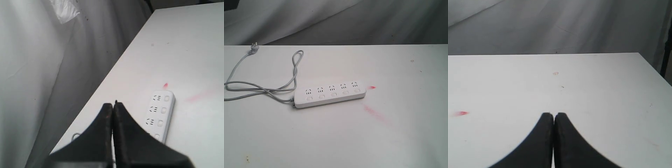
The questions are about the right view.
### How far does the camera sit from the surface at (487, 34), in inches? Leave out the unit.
35.3

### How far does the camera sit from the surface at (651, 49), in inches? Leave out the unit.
43.1

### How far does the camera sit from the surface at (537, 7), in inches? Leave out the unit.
34.9

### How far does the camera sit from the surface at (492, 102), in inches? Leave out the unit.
18.4

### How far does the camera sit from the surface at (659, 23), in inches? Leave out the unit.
40.5

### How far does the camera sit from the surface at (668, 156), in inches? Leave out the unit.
14.3

